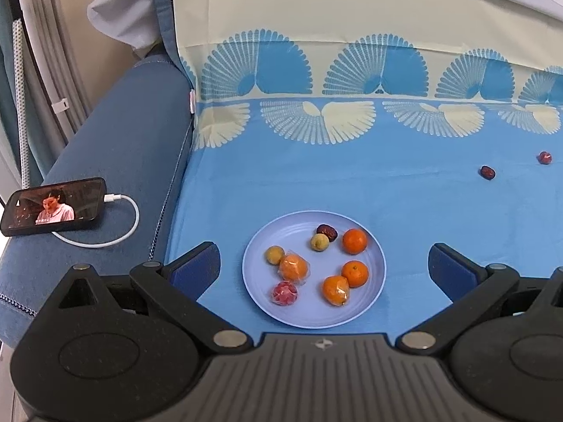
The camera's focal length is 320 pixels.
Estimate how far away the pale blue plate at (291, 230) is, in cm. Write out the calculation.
Real size ≈ 20.5 cm
Edge pixels: (242, 270), (386, 270)
Size in the image = 386 - 242 = 144 px
Depth = focal length × real size / size in the image = 320 × 20.5 / 144 = 45.6 cm
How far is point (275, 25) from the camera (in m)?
0.685
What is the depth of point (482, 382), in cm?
4.4
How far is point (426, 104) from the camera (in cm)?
81.6
